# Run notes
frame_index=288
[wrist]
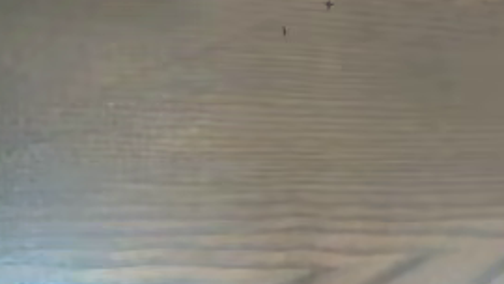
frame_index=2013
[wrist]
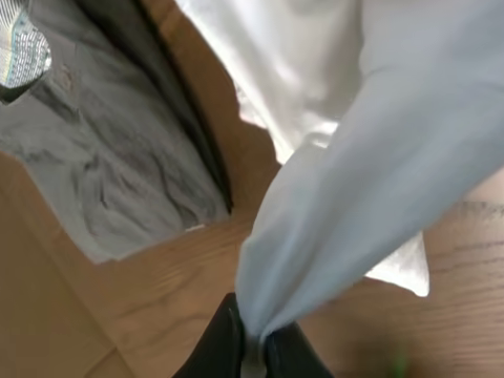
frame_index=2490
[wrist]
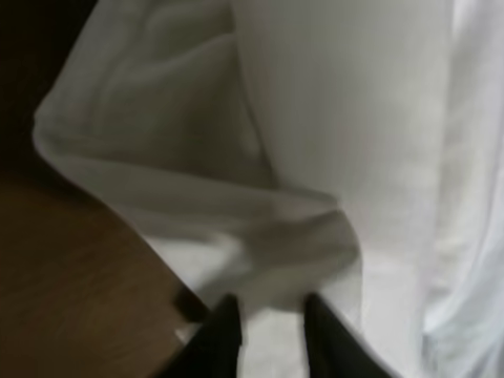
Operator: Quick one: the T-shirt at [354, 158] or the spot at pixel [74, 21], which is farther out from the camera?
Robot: The T-shirt at [354, 158]
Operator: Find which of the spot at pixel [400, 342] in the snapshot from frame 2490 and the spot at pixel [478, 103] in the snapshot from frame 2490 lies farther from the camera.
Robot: The spot at pixel [400, 342] in the snapshot from frame 2490
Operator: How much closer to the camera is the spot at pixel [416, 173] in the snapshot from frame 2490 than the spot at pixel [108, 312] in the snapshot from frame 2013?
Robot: 51.6cm
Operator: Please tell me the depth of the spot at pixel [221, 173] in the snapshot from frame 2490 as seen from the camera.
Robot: 12.2cm
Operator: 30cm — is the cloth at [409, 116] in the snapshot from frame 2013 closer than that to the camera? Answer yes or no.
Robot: Yes
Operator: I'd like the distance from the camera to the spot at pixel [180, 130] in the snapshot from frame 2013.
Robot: 27.9cm
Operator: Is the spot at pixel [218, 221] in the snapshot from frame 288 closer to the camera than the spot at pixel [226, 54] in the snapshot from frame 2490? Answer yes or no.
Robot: No
